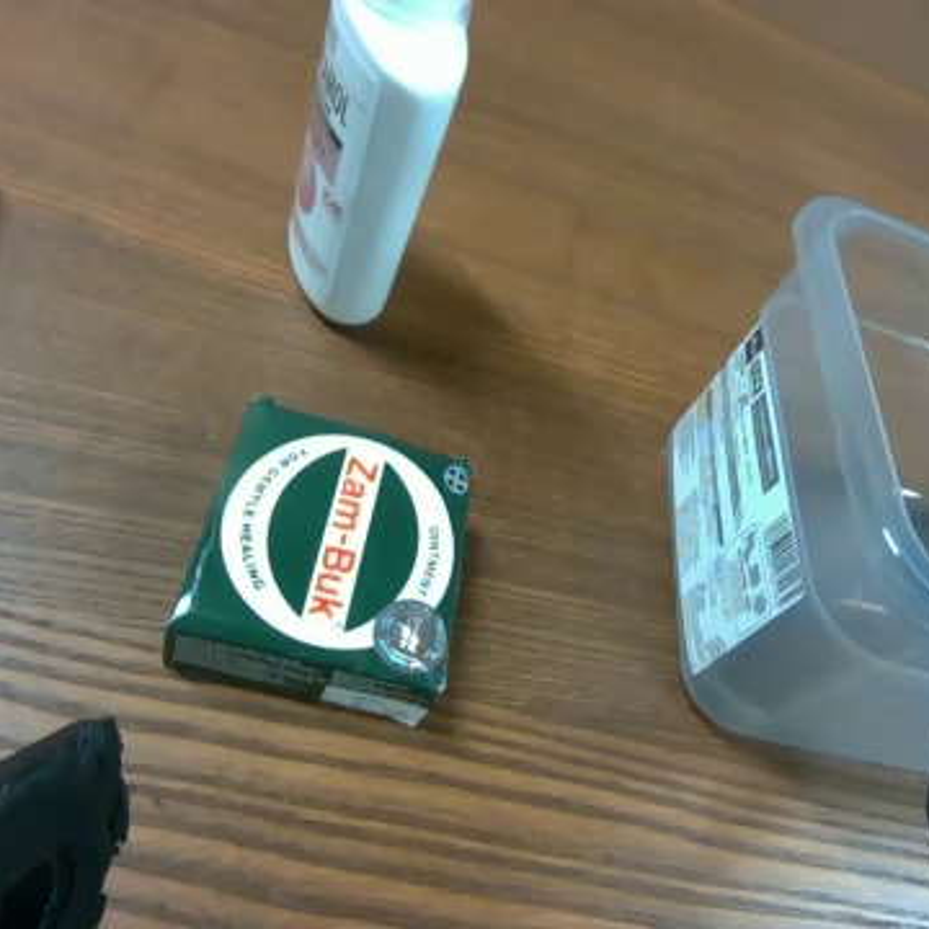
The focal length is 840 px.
Tell me how wide the green Zam-Buk box at [316, 607] is. 5.9 centimeters
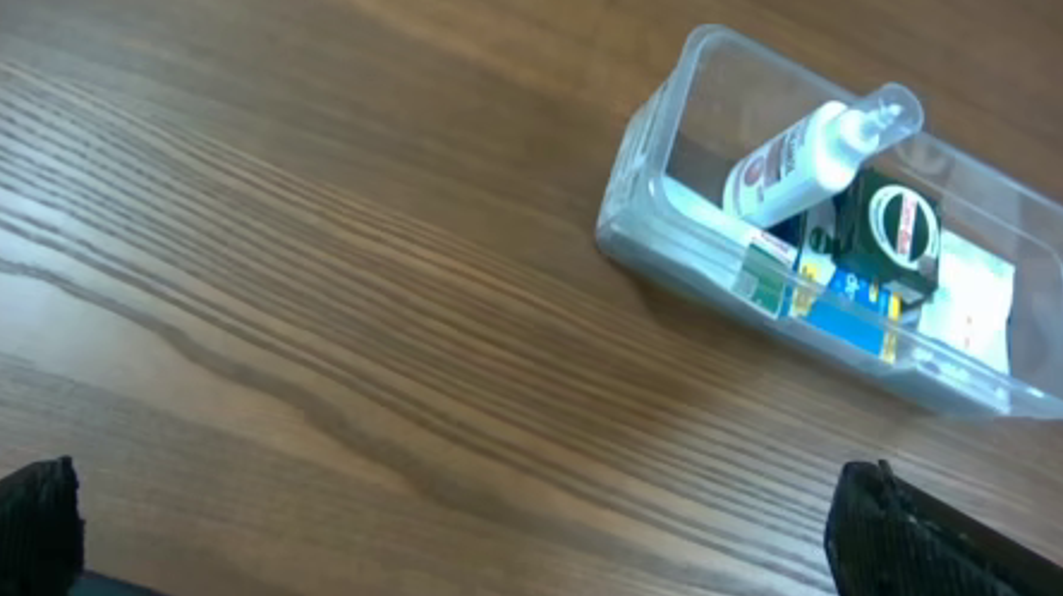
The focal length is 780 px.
Tell me how wide the small white bottle at [800, 168] is. 4.8 centimeters
